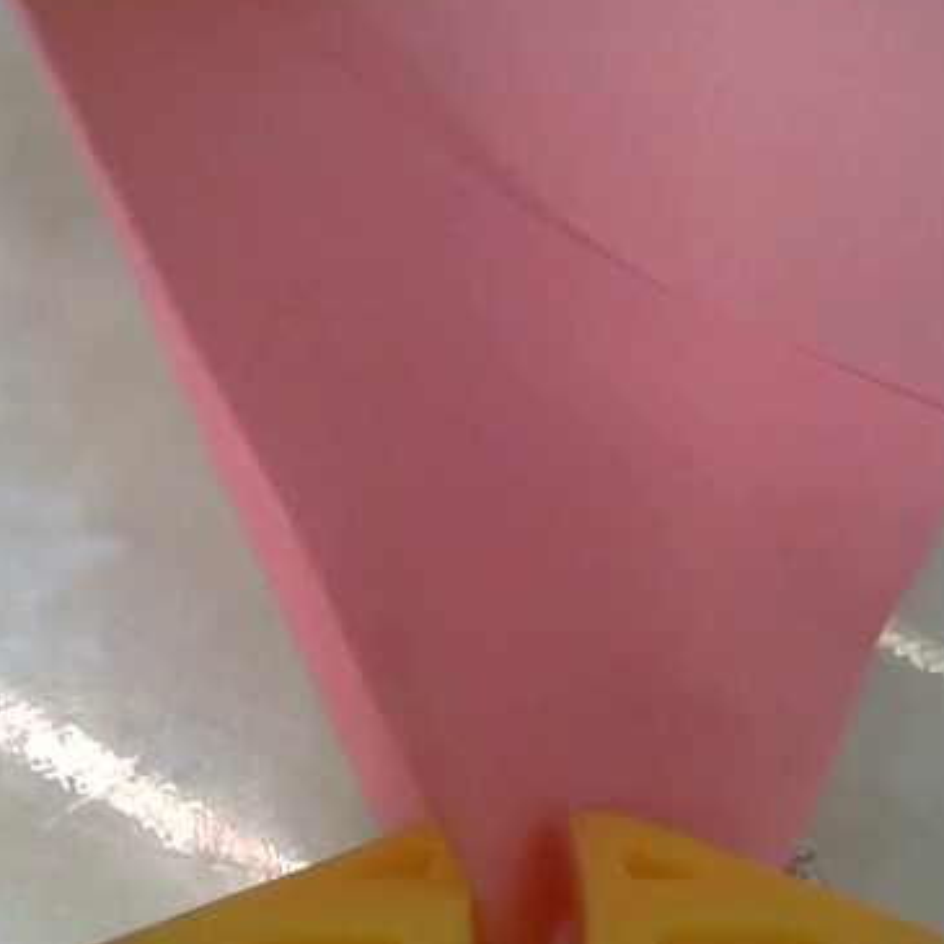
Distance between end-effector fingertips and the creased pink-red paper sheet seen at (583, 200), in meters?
It measures 0.062 m.
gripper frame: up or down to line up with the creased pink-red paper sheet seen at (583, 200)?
Go up.
